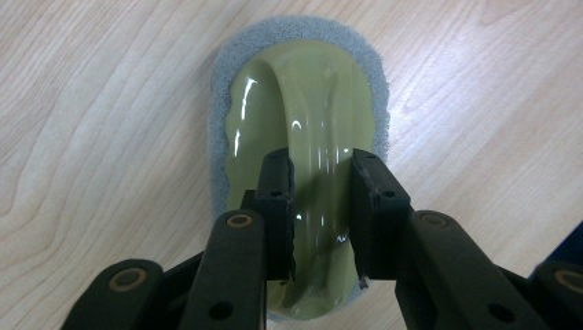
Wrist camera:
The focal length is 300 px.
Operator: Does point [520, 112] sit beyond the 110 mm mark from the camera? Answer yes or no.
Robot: yes
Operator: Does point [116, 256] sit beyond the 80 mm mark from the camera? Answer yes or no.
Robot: yes
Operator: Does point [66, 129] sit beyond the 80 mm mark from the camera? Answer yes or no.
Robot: yes
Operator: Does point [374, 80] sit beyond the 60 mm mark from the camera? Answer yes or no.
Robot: yes
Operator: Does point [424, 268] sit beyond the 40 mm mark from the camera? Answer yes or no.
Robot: yes
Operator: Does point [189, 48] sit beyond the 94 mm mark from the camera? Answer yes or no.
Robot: yes
